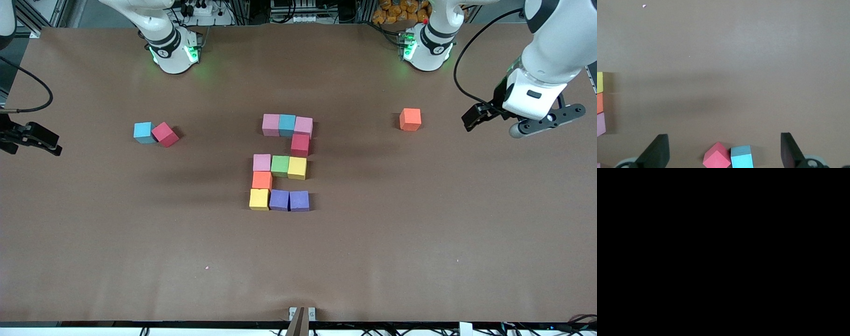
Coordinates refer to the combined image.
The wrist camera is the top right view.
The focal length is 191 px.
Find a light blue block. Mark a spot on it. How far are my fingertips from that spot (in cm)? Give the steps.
Where the fingertips would meet: pixel (725, 135), depth ≈ 16.4 cm
Light blue block: pixel (742, 159), depth ≈ 56.1 cm
Ahead = object depth - fingertip depth = 56.1 - 16.4 = 39.7 cm
Right of the fingertips ≈ 2.4 cm
Down from the fingertips ≈ 21.7 cm
Total distance = sqrt(ahead^2 + right^2 + down^2) = sqrt(39.7^2 + 2.4^2 + 21.7^2) = 45.3 cm
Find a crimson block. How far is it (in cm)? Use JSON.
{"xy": [717, 159], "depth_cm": 55.3}
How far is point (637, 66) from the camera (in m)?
0.584
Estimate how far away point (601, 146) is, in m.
0.595
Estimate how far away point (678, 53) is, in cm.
58.7
